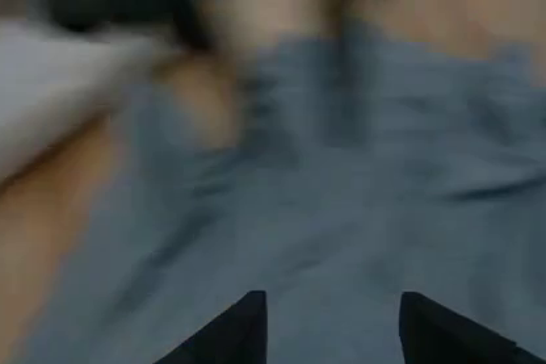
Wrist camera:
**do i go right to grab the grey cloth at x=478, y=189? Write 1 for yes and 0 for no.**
1

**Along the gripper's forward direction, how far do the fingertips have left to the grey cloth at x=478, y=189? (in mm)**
142 mm more.

